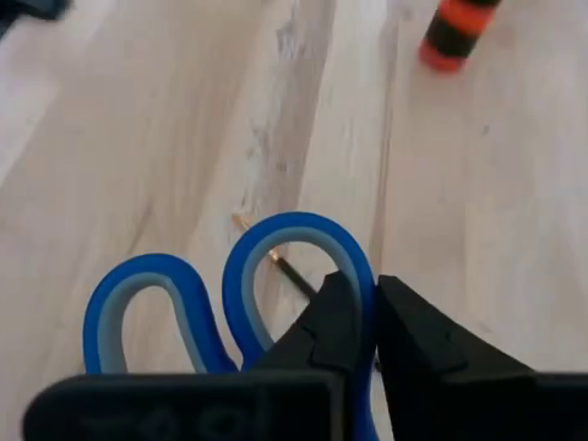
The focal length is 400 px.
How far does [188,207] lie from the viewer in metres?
0.20

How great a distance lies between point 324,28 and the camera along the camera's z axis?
0.27m

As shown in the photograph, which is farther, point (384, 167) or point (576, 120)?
point (576, 120)

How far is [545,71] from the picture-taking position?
0.920 ft

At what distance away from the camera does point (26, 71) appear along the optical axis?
0.23 meters

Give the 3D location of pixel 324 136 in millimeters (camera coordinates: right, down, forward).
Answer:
(18, -49, 229)

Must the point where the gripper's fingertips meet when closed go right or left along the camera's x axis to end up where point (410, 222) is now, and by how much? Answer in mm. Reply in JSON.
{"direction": "right", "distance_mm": 45}

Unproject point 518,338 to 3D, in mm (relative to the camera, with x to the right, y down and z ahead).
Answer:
(111, 58, 186)

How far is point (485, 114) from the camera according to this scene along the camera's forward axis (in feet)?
0.83

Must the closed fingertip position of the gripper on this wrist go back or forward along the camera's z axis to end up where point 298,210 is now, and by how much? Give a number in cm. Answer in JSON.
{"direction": "forward", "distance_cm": 9.8}

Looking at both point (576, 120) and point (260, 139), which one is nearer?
point (260, 139)

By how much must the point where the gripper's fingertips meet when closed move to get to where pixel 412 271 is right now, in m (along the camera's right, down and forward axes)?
(0.042, 0.007, 0.089)

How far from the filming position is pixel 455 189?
223 mm

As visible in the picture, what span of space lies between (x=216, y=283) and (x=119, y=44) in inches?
6.34

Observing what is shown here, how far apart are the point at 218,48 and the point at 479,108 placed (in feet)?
0.57

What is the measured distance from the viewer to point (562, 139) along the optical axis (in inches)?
9.91

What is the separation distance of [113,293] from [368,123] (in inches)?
7.07

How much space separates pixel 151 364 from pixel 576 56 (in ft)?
1.18

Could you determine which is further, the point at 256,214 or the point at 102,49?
the point at 102,49

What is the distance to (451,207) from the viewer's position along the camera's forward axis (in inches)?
8.55

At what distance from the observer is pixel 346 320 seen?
0.08 metres

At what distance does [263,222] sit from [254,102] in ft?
0.50

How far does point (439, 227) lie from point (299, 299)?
0.286 feet

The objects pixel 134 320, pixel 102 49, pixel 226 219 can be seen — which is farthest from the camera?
pixel 102 49

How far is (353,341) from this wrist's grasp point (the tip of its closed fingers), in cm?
4.0

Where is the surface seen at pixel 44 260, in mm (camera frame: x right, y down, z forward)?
(-109, 18, 181)

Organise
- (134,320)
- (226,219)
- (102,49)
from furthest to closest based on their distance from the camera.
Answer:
(102,49) > (226,219) > (134,320)
